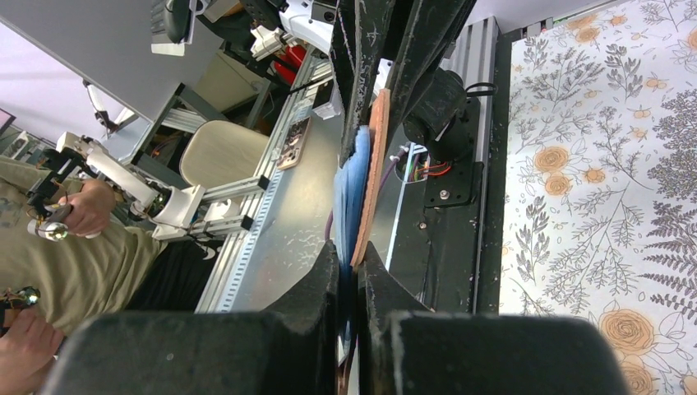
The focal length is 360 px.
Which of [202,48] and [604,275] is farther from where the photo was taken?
[202,48]

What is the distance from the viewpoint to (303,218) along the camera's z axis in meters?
0.693

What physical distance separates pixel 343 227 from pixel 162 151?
2.894 meters

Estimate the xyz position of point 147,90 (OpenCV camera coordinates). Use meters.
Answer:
(-1.161, -0.628, 2.002)

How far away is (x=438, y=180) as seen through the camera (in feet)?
1.740

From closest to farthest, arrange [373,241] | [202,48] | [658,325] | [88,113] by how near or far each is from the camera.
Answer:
[658,325] → [373,241] → [202,48] → [88,113]

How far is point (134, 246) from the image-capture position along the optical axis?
3.447 ft

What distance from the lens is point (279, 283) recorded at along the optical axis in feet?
2.096

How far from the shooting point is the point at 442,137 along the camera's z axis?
1.605 feet

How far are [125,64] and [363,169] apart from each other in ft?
7.535

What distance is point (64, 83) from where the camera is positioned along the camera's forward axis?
2.492m

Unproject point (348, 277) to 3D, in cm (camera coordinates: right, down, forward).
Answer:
(-0.1, 2.1, 10.0)

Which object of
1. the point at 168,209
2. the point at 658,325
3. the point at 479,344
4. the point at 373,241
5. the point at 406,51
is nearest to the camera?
the point at 479,344

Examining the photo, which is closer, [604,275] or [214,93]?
[604,275]

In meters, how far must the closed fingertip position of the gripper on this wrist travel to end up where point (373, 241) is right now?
0.411

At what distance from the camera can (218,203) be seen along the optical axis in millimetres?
927

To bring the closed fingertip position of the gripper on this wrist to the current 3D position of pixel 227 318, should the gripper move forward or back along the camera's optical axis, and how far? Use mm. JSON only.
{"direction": "back", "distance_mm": 116}

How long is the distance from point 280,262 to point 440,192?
329mm

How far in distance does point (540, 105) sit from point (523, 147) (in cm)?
7.3

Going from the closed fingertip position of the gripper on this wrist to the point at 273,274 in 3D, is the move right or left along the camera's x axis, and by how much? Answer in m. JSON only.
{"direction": "left", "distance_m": 0.146}

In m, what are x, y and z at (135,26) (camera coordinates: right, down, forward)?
(-1.170, -0.943, 1.897)

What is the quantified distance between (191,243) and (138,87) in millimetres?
1408

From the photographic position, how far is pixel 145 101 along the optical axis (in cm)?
200.5

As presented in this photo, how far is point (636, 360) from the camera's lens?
30.8 centimetres

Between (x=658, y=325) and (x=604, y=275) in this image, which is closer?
(x=658, y=325)

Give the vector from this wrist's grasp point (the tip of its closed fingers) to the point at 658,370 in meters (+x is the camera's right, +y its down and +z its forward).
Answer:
(0.260, 0.124, 0.148)

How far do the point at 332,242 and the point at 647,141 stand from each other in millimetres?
434
